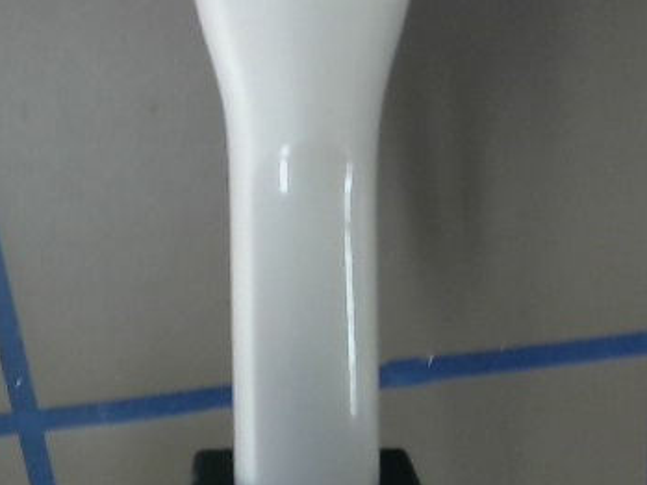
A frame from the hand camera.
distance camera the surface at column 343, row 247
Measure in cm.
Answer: 14.0 cm
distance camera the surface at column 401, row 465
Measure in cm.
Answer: 15.4 cm
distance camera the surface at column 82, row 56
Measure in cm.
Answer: 27.4 cm
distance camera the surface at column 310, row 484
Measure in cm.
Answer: 14.1 cm
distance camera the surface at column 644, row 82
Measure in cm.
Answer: 29.5 cm
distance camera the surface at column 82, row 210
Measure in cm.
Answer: 29.4 cm
